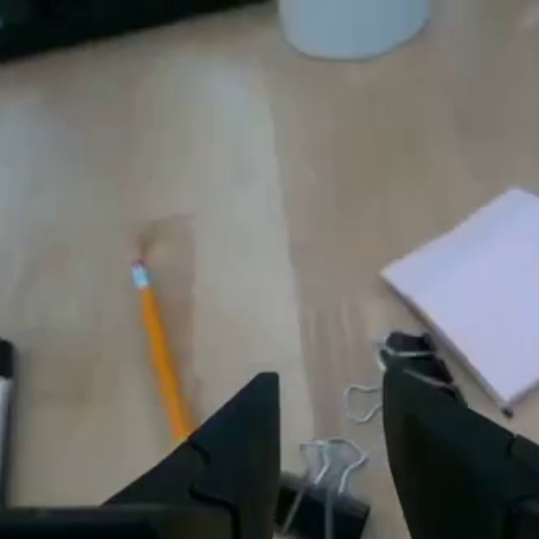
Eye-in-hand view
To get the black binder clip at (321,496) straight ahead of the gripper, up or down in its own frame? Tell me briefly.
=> You'd move down.
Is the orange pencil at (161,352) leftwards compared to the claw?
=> yes
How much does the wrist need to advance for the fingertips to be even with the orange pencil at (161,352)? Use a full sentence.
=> Only counting the approach direction, the orange pencil at (161,352) is forward of the fingertip plane by 4.0 inches.
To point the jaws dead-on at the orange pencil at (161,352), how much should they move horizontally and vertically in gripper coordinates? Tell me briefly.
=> Shift 2.3 inches to the left and 1.6 inches down.
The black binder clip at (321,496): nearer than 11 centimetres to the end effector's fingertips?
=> yes
